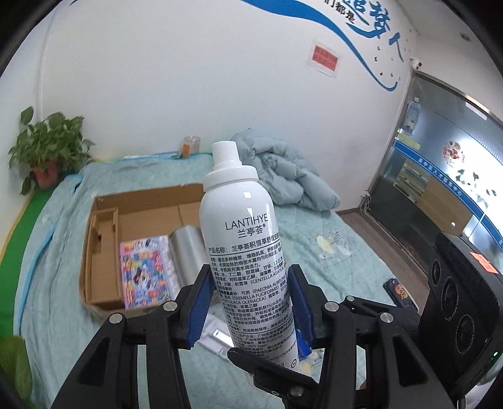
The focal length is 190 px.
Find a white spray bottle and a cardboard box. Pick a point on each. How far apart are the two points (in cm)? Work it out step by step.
White spray bottle: pixel (236, 212), depth ≈ 9.6 cm
Cardboard box: pixel (126, 216), depth ≈ 59.0 cm
Gap across the image ≈ 43.9 cm
Depth gap = 59.0 - 9.6 = 49.4 cm
Total distance = sqrt(gap across the image^2 + depth gap^2) = sqrt(43.9^2 + 49.4^2) = 66.1 cm
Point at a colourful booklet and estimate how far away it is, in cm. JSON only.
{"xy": [147, 269], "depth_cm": 43.0}
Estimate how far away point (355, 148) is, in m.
1.880
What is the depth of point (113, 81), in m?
0.636
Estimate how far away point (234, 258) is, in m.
0.097
